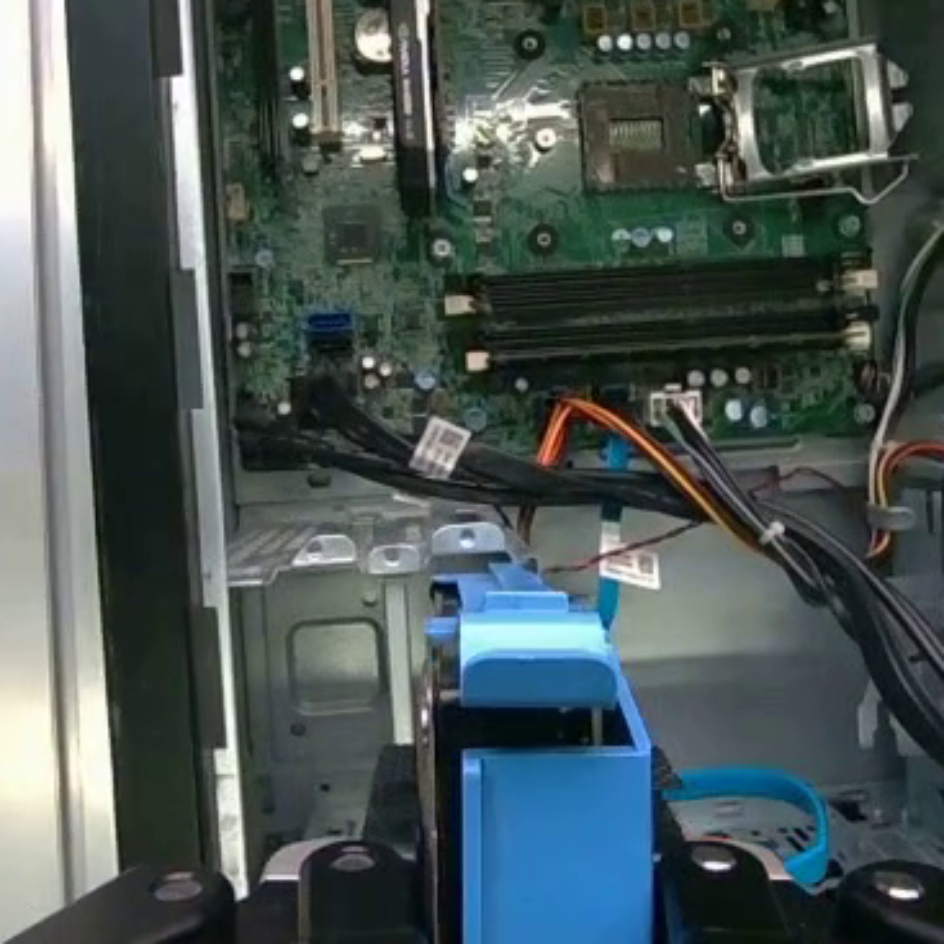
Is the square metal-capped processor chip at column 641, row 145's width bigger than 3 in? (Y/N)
N
